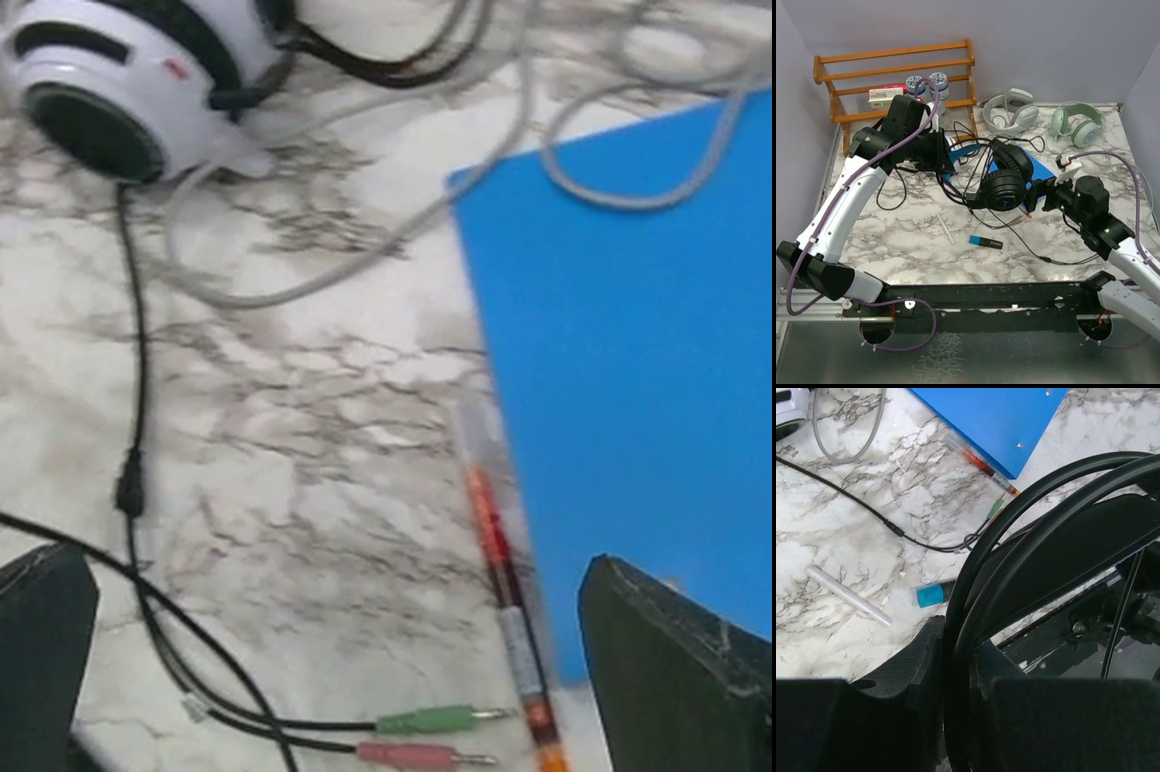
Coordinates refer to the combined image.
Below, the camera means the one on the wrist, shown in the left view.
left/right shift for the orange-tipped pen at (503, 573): Right by 5.8 cm
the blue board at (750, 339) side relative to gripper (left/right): Right
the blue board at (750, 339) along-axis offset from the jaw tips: 16.7 cm
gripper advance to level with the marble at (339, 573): 11.2 cm
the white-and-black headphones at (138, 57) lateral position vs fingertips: Left by 7.9 cm
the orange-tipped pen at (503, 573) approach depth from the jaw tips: 9.9 cm
